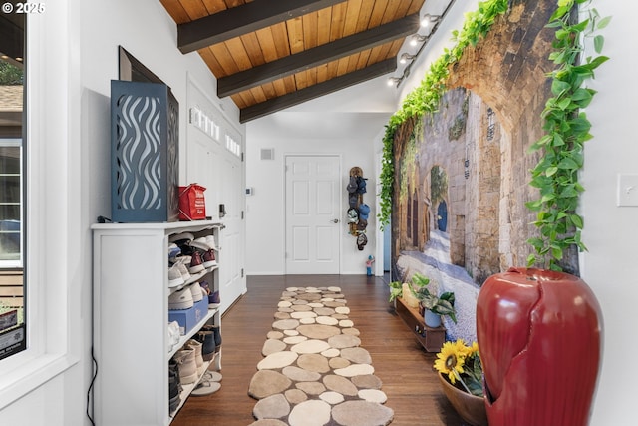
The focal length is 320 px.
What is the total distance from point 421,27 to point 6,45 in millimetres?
2764

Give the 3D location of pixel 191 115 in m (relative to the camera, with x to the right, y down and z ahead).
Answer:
(-1.00, -0.77, 2.52)

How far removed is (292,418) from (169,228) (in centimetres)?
112

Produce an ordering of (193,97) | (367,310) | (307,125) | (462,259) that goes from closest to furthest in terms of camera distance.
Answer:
(462,259), (193,97), (367,310), (307,125)

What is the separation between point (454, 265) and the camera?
7.29ft

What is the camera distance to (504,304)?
3.51 ft

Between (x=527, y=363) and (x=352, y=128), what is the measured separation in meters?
4.09

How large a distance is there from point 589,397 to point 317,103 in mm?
3712

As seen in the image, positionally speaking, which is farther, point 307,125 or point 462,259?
point 307,125

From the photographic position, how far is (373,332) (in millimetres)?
2787

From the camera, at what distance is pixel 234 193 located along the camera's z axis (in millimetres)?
3742

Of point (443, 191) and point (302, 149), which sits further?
point (302, 149)

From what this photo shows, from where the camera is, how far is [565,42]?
1.12 metres

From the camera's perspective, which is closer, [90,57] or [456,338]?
[90,57]

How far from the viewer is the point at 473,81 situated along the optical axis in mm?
1908

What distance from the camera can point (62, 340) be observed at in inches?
49.3

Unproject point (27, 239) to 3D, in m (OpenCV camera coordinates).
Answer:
(-1.10, 0.10, 1.21)

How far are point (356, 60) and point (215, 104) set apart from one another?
1557mm

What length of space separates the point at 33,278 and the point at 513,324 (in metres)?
1.73

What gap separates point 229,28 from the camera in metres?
2.13

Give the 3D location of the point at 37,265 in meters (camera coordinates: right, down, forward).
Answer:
(-1.08, 0.20, 1.22)

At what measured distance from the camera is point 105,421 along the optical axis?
1367mm

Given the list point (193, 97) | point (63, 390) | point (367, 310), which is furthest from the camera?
point (367, 310)
